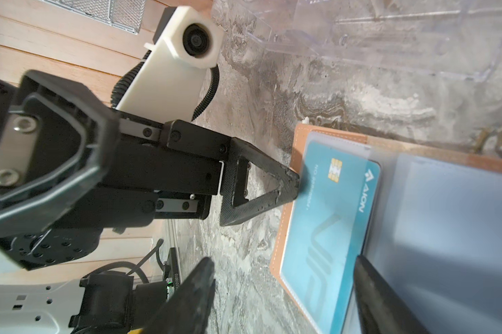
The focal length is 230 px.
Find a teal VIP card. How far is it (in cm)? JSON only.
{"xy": [330, 215], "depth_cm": 12.5}
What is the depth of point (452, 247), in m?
0.080
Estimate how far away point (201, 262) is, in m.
0.087
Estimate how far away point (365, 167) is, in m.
0.112
